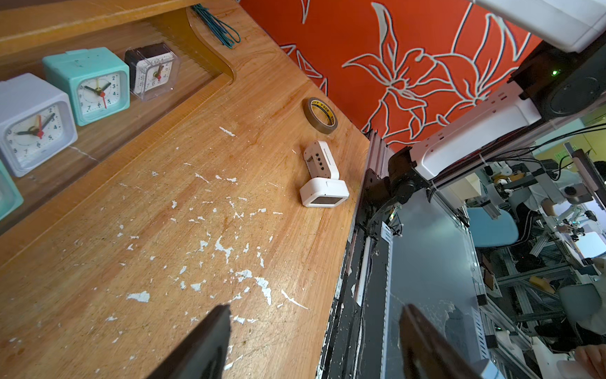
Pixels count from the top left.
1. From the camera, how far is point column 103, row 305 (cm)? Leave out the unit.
22.7
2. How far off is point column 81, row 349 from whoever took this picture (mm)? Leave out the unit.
208
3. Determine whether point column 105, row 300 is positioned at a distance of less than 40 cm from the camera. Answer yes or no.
yes
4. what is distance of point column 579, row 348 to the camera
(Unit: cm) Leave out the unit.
65.9
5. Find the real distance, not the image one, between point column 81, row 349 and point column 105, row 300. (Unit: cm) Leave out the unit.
3.6
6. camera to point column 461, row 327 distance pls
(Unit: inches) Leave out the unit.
22.3
